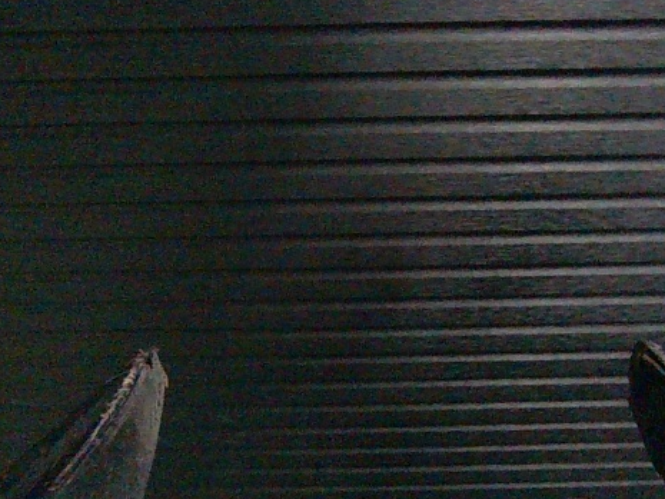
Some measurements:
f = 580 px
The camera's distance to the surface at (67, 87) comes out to 272mm.
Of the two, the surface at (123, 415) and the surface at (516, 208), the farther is the surface at (516, 208).
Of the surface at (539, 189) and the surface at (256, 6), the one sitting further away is the surface at (539, 189).
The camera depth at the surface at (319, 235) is 318mm.
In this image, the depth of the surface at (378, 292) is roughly 336mm.
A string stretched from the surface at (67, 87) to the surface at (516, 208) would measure 234mm.
